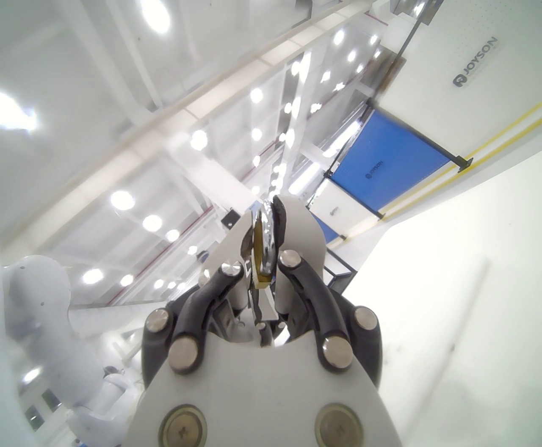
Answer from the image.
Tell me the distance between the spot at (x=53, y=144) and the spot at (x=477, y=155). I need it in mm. approximately 4996 mm
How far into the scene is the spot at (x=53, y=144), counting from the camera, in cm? approximately 260.2 cm
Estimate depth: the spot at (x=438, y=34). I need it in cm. approximately 135.8 cm
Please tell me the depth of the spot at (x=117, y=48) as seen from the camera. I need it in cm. approximately 250.1 cm
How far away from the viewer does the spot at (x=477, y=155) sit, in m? approximately 1.747 m
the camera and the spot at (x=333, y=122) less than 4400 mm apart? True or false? false
